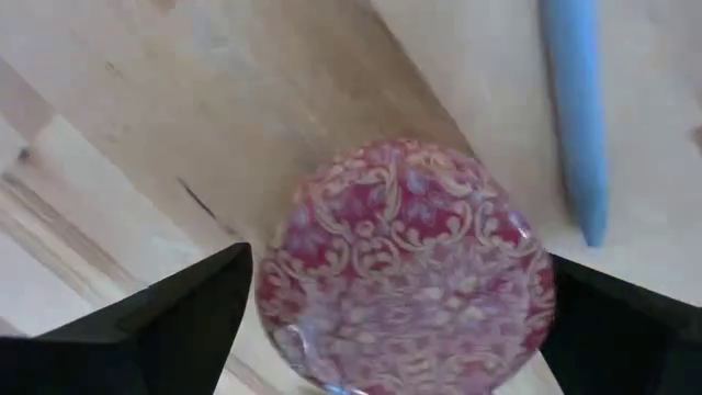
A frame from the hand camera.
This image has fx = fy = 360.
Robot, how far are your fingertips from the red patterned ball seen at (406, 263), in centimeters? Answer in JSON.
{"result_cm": 3.5}

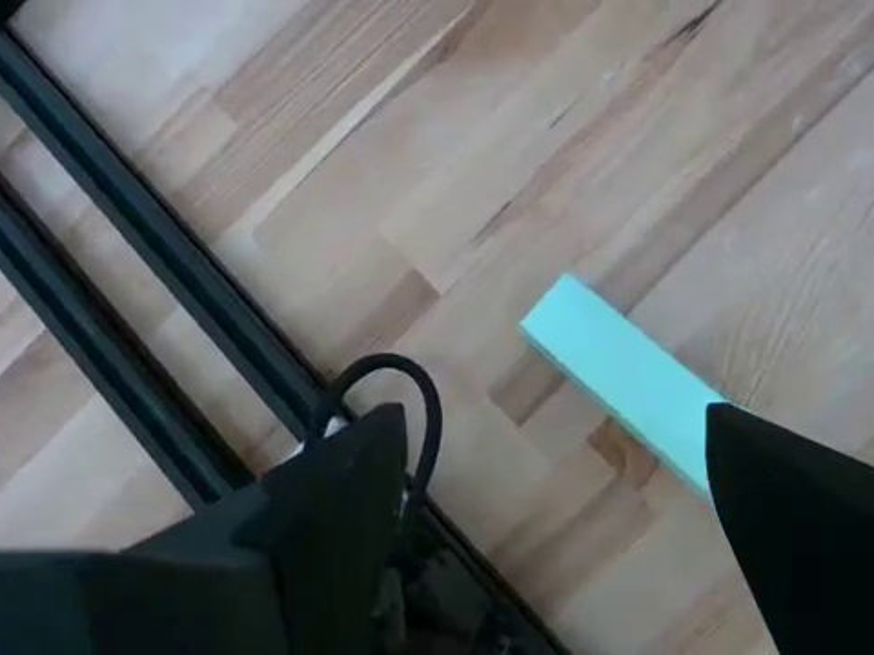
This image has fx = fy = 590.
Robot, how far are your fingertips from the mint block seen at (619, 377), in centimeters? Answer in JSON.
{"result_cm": 9.8}

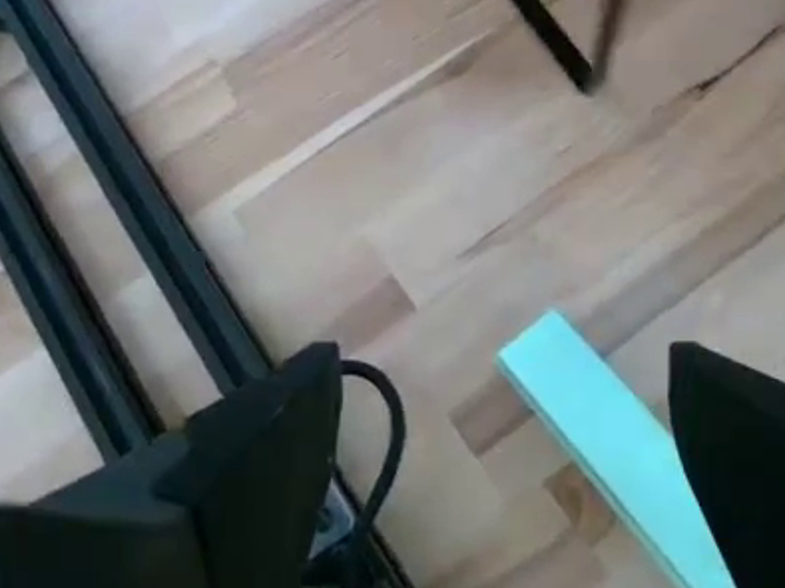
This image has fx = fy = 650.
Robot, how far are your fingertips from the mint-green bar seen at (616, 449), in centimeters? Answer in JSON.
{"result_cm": 12.0}

